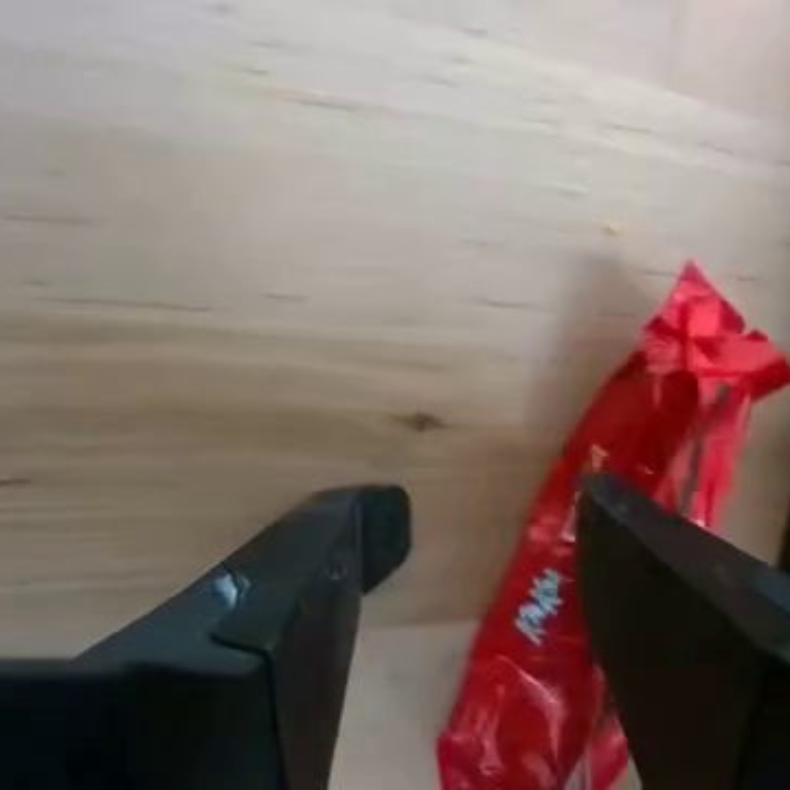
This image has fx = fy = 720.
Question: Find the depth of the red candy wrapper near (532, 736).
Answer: Around 0.112 m

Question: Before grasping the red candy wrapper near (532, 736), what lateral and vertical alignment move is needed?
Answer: Right: 0.008 m, down: 0.035 m

